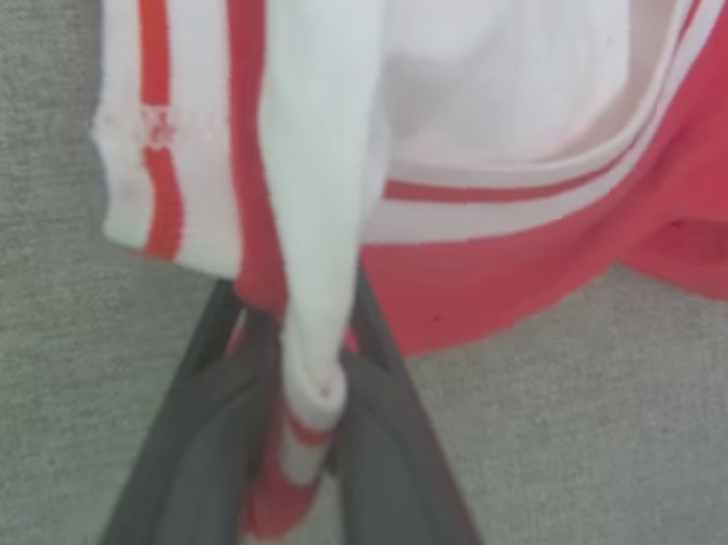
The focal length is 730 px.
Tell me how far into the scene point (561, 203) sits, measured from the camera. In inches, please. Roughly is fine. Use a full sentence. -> The range from the camera to point (561, 203) is 5 inches.
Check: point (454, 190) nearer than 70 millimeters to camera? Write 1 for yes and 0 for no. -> 0
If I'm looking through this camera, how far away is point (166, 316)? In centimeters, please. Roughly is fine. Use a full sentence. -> In this image, the depth of point (166, 316) is roughly 14 centimeters.
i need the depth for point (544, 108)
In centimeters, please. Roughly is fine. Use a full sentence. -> Looking through the camera, point (544, 108) is about 11 centimeters away.
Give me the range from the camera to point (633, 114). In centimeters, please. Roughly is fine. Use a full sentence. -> The camera sees point (633, 114) at a depth of 12 centimeters.
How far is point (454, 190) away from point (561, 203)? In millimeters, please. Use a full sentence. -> Measured in 3D, the distance from point (454, 190) to point (561, 203) is 20 millimeters.
